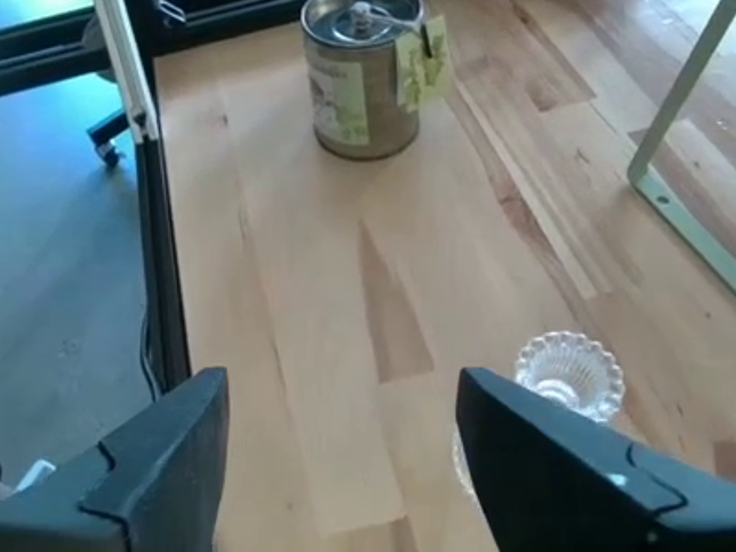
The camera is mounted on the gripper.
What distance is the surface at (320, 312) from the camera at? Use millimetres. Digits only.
359
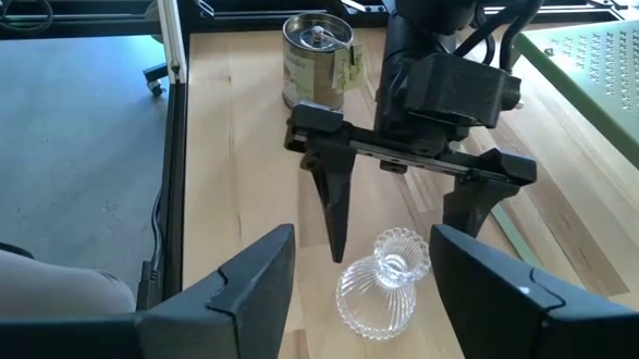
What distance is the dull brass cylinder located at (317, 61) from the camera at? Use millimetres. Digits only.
367
